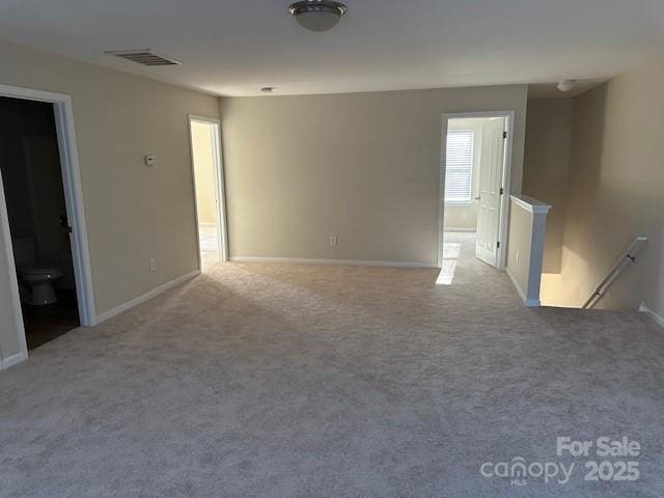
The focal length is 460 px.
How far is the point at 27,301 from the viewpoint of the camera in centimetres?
480

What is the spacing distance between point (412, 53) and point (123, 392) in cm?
325

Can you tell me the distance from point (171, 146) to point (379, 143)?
101 inches

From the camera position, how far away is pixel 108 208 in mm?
4301

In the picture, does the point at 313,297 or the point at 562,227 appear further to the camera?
the point at 562,227

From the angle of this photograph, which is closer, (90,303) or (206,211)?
(90,303)

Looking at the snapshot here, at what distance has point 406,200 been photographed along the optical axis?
6.12m

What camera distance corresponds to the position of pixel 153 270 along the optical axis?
5043 millimetres

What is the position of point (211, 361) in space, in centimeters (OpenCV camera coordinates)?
(-89, 83, 339)

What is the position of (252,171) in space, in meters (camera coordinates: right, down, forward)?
(-1.12, -1.09, 6.52)

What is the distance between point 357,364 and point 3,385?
2.36m

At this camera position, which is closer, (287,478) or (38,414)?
(287,478)

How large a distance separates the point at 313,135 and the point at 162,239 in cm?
242

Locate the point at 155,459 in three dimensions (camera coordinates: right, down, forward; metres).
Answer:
(-0.88, 1.04, 2.29)

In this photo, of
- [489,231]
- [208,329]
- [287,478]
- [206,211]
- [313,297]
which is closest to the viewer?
[287,478]

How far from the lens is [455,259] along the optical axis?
6.61 metres

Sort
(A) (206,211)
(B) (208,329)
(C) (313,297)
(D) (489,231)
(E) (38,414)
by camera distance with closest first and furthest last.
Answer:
(E) (38,414) → (B) (208,329) → (C) (313,297) → (D) (489,231) → (A) (206,211)

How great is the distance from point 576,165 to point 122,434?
6619mm

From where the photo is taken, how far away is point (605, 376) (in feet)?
10.1

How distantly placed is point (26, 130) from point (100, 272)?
6.39 feet

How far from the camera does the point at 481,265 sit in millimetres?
6277

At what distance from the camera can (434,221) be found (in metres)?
6.08

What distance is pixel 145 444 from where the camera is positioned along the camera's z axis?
7.89ft
